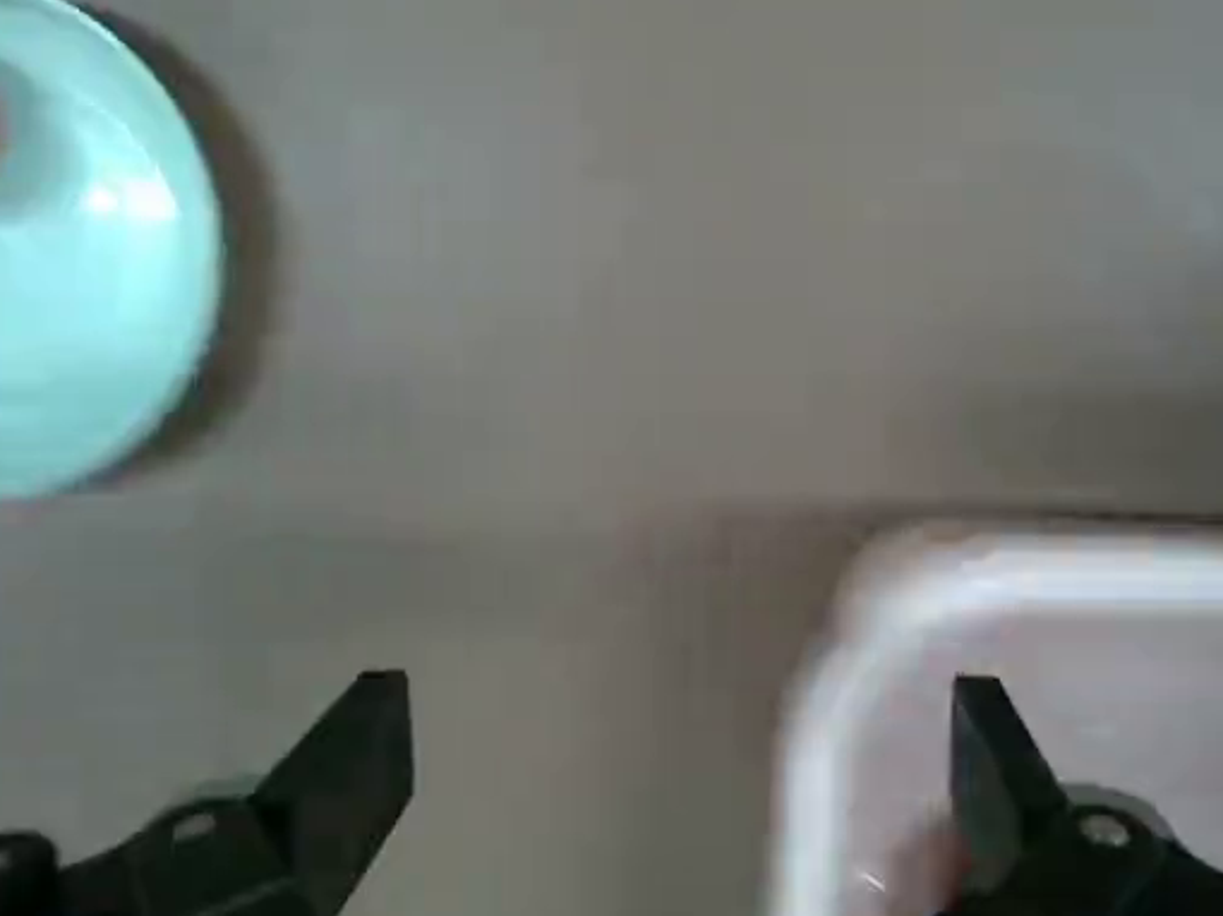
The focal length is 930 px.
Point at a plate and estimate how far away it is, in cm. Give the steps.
Pixel: (89, 212)
Edges: (93, 20), (93, 473)
Size in the image = 473 - 20 = 453 px
Physical size ~ 17.5 cm
Depth = focal length * physical size / size in the image = 930 * 17.5 / 453 = 35.9 cm
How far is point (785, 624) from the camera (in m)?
0.38
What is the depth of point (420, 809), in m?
0.40
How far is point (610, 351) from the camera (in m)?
0.38
